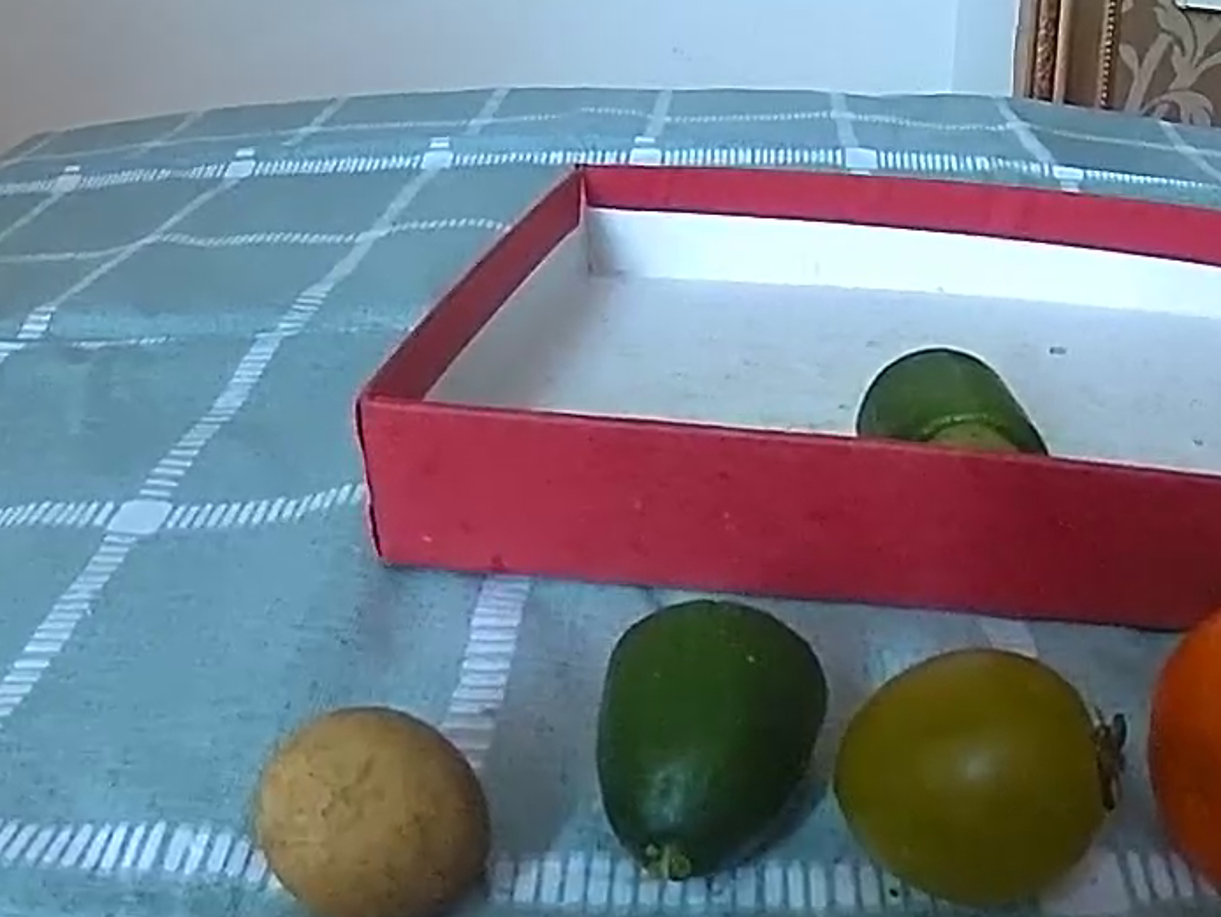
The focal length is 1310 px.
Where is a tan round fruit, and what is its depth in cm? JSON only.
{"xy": [366, 803], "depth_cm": 15.5}
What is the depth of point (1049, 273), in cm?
38.1
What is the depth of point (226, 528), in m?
0.25
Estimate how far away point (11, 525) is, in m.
0.25
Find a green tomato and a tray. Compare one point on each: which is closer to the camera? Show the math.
Green tomato: at (973, 778), depth: about 16.3 cm
Tray: at (669, 326), depth: about 35.0 cm
Compare the depths: 16.3 < 35.0
Answer: green tomato
